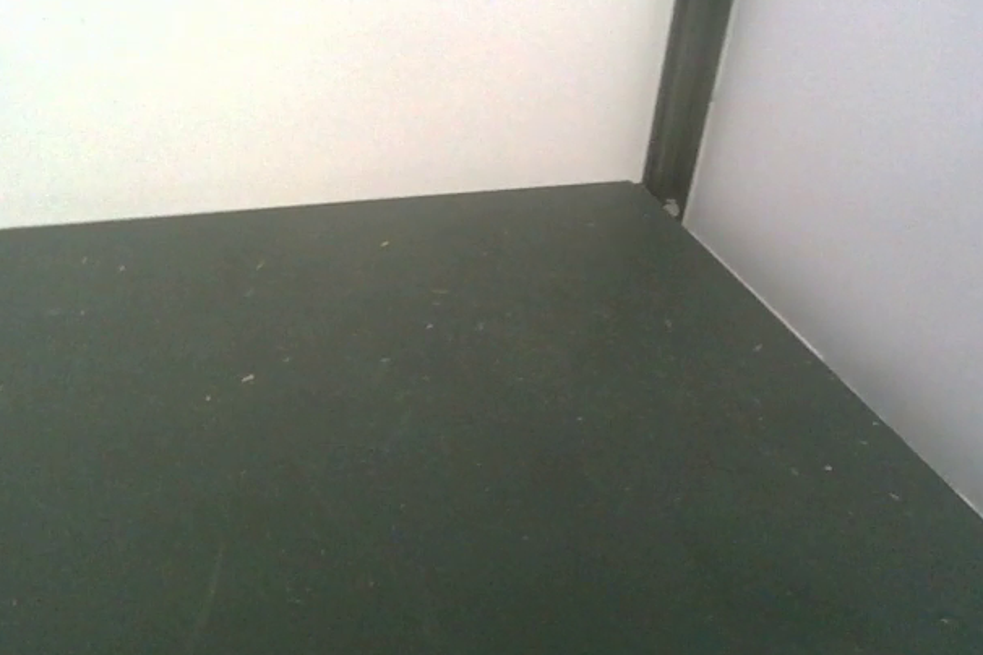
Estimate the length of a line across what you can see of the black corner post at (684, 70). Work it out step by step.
Physical span ≈ 3.7 cm
Opposite edges: (663, 66), (714, 76)
Apparent span = √((714 − 663)² + (76 − 66)²) = 52 px
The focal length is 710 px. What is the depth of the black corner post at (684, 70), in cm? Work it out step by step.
Depth = focal length × physical span ÷ apparent span = 710 × 3.7 ÷ 52 = 50.5 cm
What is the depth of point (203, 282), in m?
0.381
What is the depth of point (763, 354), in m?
0.360
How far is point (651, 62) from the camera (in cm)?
51.4
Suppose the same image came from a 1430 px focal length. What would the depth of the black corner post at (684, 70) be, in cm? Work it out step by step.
Depth = focal length × physical span ÷ apparent span = 1430 × 3.7 ÷ 52 = 101.8 cm
